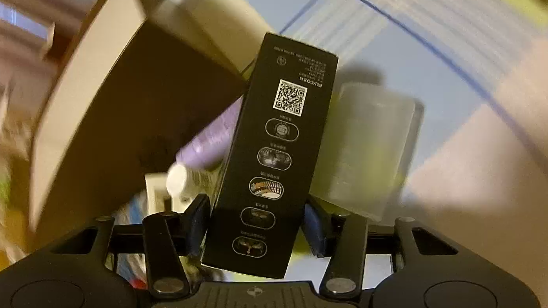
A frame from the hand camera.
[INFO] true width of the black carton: 3.9 centimeters
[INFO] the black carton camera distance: 13.1 centimeters
